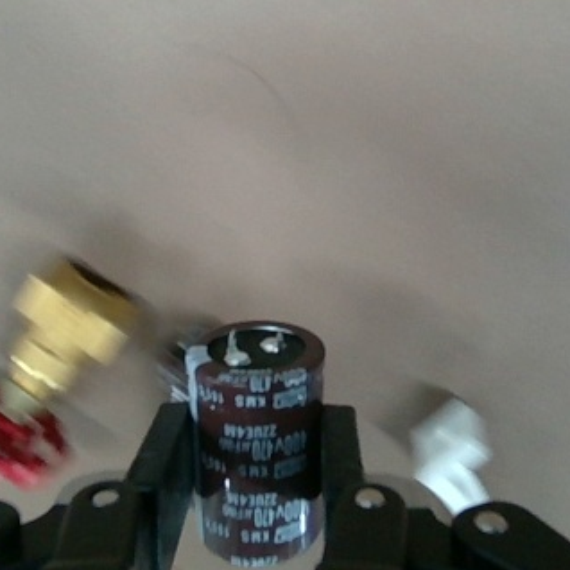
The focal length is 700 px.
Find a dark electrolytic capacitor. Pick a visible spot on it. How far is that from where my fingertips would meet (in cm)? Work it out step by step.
Where the fingertips would meet: at (254, 469), depth ~ 16.4 cm
Dark electrolytic capacitor: at (257, 389), depth ~ 14.0 cm
Forward = object depth - fingertip depth = 14.0 - 16.4 = -2.4 cm
Right of the fingertips ~ 0.2 cm
Down from the fingertips ~ -2.5 cm
Distance = sqrt(forward**2 + right**2 + down**2) = sqrt((-2.4)**2 + 0.2**2 + (-2.5)**2) = 3.5 cm
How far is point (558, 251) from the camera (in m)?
0.24
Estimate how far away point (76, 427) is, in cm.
27.9
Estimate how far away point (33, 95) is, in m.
0.24
